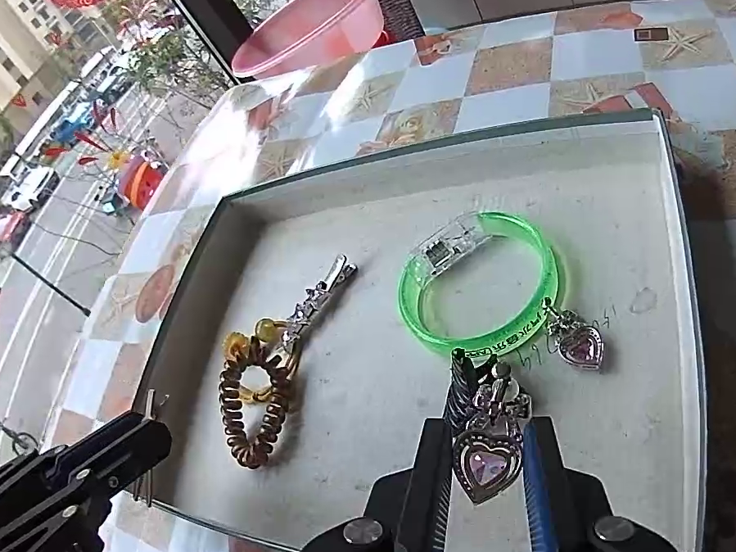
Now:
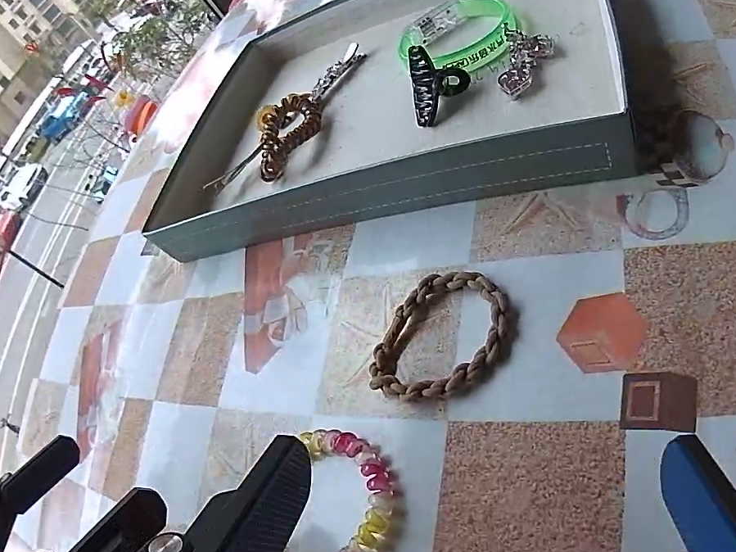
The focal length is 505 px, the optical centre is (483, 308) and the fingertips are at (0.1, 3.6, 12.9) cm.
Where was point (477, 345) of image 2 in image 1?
out of view
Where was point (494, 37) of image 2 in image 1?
[529, 317]
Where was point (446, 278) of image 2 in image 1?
out of view
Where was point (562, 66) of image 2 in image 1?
[619, 385]
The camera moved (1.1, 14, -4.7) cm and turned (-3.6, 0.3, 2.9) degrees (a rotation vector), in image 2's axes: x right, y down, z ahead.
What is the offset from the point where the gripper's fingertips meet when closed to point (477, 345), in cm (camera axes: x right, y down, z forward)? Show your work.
In image 1: out of view, so can't triangulate
Estimated depth ≈ 19.1 cm
Right of the camera = (x - centre x) · depth / focal length = (477 - 483) · 19.1 / 505 = -0.2 cm
Down from the camera = (y - centre y) · depth / focal length = (345 - 308) · 19.1 / 505 = 1.4 cm
Offset = (right, down, depth) - fingertips = (-0.2, 1.4, 19.1) - (0.1, 3.6, 12.9) = (-0.3, -2.2, 6.2) cm
Would the fingertips close on that exact spot? no
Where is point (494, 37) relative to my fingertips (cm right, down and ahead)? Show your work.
In image 1: (529, 317)
Lens distortion: too large to triangulate
Estimated depth ≈ 25.3 cm
Right of the camera ≈ 0.6 cm
Down from the camera ≈ -15.2 cm
Offset = (right, down, depth) - fingertips = (0.6, -15.2, 25.3) - (0.1, 3.6, 12.9) = (0.5, -18.8, 12.4) cm
Would the fingertips close on that exact spot? no
